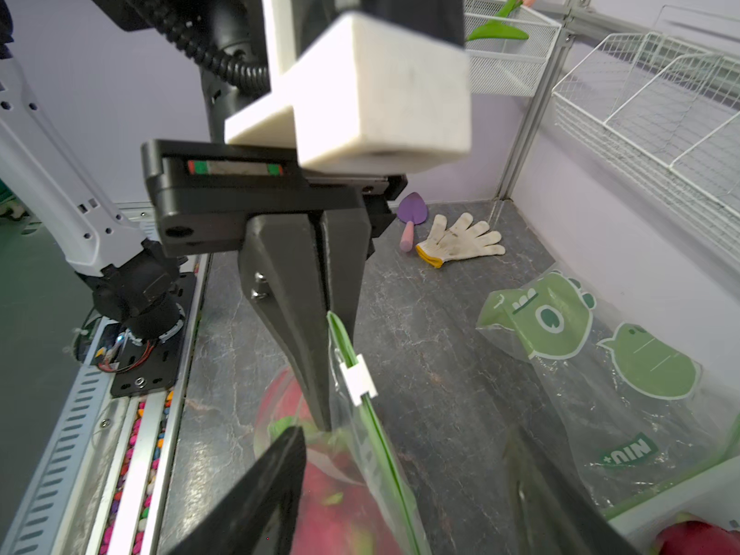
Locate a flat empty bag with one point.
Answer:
column 628, row 385
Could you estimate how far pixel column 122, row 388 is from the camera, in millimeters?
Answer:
448 mm
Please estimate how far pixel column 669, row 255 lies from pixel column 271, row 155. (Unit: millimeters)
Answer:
626 mm
